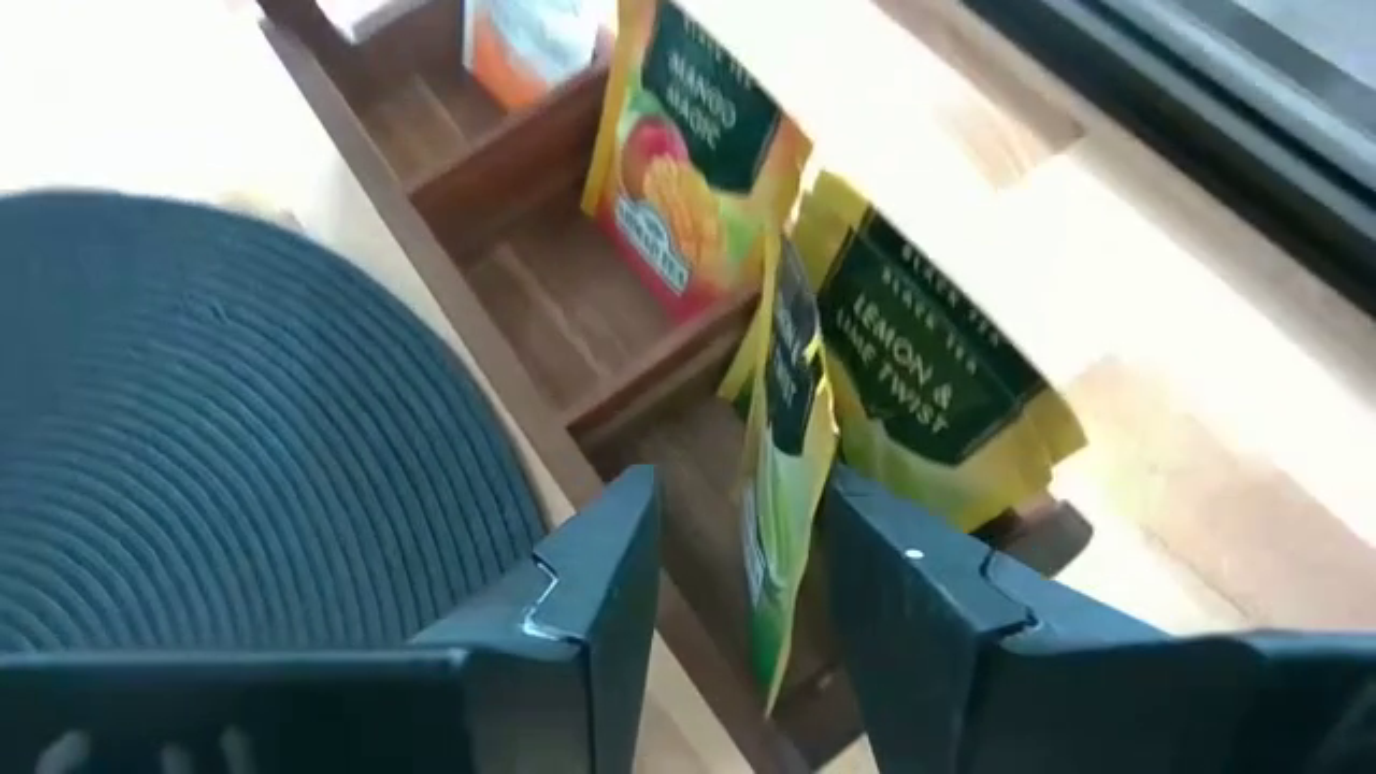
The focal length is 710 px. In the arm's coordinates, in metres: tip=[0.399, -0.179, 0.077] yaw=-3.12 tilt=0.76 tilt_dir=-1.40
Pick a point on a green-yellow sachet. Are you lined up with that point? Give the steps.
Green-yellow sachet: at (785, 474)
Going straight down, the gripper lands at: (754, 517)
Gap right in the picture ≈ 0.006 m
Gap up in the picture ≈ 0.006 m
Picture right, in the arm's axes = (cos(yaw), sin(yaw)) = (cos(-3.12), sin(-3.12)) = (-1.000, -0.022)
Picture up, in the arm's axes = (-sin(yaw), cos(yaw)) = (0.022, -1.000)
Move = gap right × picture right + gap up × picture up = 0.006 × (-1.000, -0.022) + 0.006 × (0.022, -1.000) = (-0.006, -0.006) m
Goal = tip + move = (0.399, -0.179) + (-0.006, -0.006) = (0.393, -0.185) m
Distance to move = √((-0.006)² + (-0.006)²) = 0.008 m
Lined up (within 0.02 m)? 0.008 < 0.02, so yes
